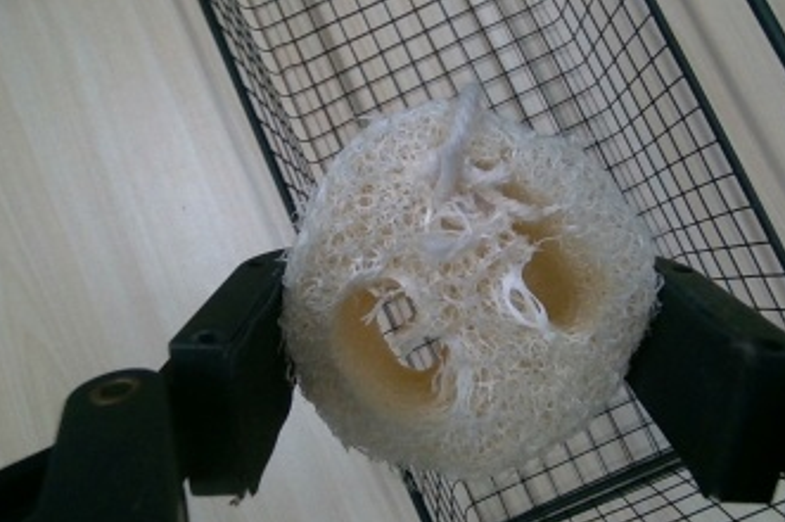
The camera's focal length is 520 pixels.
camera-to-pale loofah sponge distance (inches): 2.7
d(the basket at (356, 36), the pale loofah sponge at (470, 226)) (inches): 8.9
the pale loofah sponge width across (inches): 2.0
